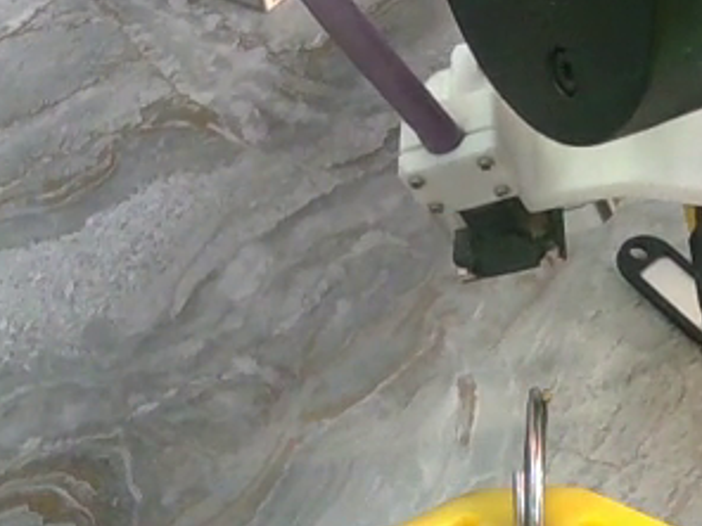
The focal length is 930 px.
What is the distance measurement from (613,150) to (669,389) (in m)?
0.13

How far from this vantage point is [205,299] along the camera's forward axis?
32.3cm

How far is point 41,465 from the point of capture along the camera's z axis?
294 mm

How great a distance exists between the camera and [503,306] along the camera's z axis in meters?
0.30

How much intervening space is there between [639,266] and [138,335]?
165 millimetres

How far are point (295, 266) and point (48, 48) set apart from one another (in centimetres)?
17.0

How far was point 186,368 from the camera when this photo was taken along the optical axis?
307mm

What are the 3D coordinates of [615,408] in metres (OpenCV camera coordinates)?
(0.080, 0.044, 0.276)

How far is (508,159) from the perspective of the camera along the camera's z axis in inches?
7.28

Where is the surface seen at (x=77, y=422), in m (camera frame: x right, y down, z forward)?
(-0.081, 0.048, 0.301)

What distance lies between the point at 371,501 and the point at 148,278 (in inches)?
4.50

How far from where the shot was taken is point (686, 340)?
28.7cm

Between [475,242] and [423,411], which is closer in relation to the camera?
[475,242]

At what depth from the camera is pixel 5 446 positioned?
29.9 cm

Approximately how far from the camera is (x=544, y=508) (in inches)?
3.29

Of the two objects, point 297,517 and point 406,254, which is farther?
point 406,254

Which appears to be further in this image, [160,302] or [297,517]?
[160,302]
